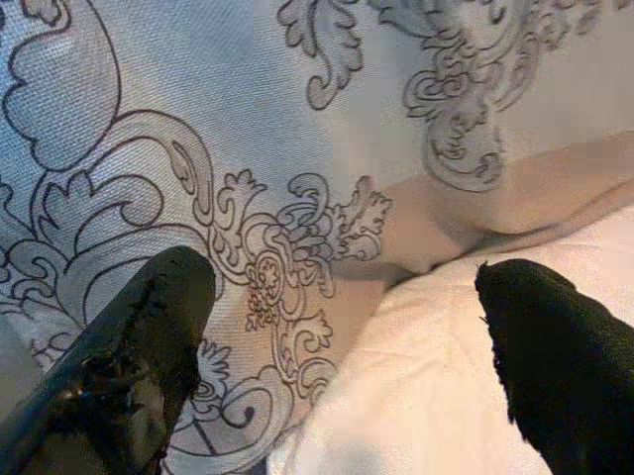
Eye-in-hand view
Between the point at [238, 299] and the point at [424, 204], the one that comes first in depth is the point at [238, 299].
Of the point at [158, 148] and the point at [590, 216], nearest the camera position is the point at [158, 148].
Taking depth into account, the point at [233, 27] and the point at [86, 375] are 160 mm apart.
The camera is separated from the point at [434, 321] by 324 mm.
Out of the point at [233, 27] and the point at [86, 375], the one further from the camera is the point at [233, 27].
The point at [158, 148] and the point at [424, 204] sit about 222 mm from each other.
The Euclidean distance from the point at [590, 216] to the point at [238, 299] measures 429 mm.
